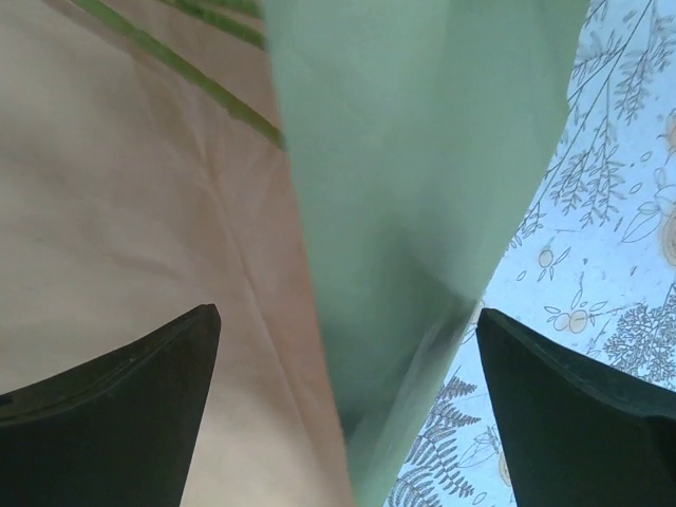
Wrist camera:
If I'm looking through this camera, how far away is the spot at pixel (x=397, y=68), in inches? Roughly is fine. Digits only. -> 7
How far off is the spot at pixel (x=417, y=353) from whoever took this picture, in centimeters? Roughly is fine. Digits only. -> 20
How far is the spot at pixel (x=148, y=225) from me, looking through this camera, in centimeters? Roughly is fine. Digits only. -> 17
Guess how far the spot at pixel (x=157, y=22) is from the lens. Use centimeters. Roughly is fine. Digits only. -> 16
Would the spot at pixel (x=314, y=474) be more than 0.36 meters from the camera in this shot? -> no
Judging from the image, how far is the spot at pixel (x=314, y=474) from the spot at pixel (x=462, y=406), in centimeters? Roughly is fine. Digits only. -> 8
